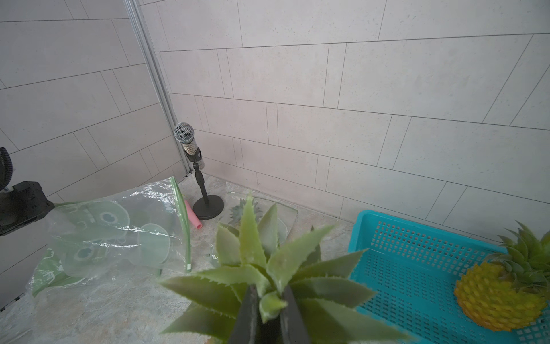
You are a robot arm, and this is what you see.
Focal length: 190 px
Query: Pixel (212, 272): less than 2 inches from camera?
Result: No
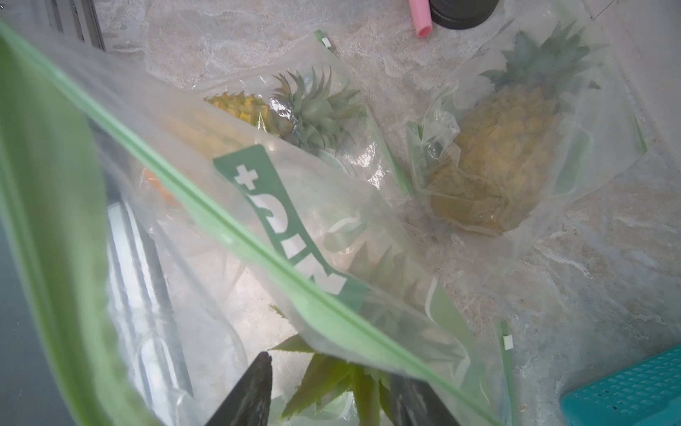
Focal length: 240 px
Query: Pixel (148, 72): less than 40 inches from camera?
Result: Yes
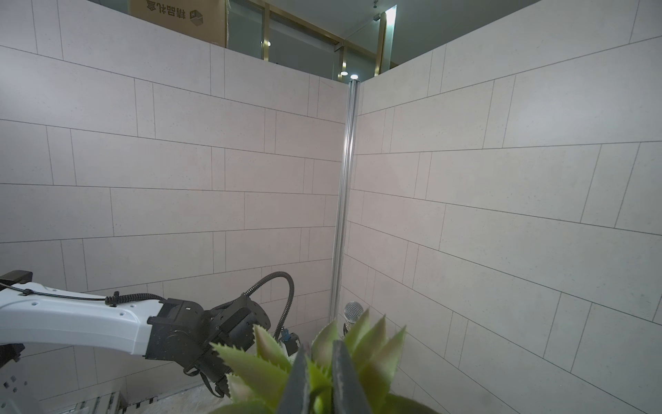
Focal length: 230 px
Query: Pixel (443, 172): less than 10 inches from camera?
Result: No
